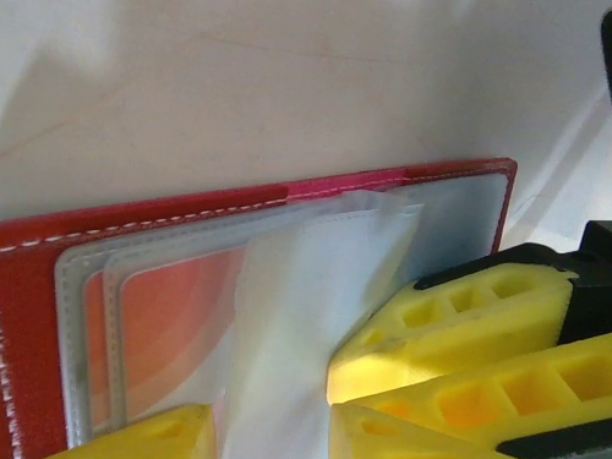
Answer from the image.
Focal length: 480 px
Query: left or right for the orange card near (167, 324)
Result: left
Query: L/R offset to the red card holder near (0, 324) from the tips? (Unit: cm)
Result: left 3.9
